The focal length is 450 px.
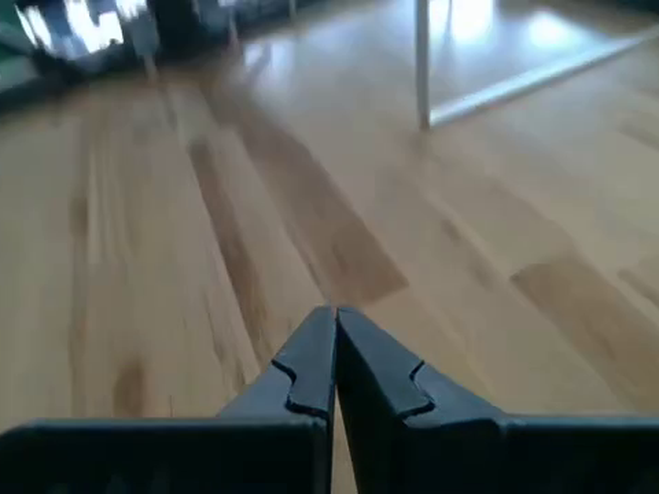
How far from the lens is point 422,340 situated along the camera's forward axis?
0.704ft

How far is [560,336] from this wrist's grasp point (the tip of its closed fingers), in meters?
0.141

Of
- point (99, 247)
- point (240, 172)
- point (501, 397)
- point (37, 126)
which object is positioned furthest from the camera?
point (37, 126)

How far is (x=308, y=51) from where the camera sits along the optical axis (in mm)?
482

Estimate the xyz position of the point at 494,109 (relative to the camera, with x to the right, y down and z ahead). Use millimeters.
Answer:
(123, -103, 343)

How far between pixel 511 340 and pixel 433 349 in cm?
3.5

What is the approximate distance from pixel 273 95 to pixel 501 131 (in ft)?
0.689

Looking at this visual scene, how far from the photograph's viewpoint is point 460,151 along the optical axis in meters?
0.313

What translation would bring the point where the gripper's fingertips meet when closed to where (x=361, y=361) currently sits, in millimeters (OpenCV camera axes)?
(3, 1, -32)

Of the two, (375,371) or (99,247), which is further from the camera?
(99,247)

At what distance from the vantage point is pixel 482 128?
0.328 m

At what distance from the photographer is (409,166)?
1.018 ft

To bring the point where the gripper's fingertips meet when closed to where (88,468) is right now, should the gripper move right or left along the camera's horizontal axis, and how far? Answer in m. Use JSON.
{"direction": "left", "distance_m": 0.021}

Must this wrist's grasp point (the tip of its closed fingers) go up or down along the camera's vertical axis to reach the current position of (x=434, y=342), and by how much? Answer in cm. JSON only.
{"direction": "down", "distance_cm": 2.6}

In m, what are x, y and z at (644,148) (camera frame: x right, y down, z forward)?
(0.191, -0.060, 0.285)

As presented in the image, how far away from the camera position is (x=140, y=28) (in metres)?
0.526

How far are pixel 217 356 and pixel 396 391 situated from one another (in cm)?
17.7

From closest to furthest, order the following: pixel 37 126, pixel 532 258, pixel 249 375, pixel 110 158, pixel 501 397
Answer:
pixel 501 397
pixel 249 375
pixel 532 258
pixel 110 158
pixel 37 126

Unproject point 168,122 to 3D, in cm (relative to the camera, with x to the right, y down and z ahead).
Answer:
(-15.7, -12.0, 42.1)

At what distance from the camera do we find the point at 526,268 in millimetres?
235

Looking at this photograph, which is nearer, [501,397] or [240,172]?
[501,397]

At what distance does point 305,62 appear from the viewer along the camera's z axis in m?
0.463

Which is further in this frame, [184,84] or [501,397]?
[184,84]

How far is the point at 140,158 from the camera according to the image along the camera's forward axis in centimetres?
38.3

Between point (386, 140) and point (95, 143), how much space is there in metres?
0.282

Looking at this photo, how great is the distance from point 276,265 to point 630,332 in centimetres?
17.6

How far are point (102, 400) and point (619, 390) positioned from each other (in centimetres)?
23.4
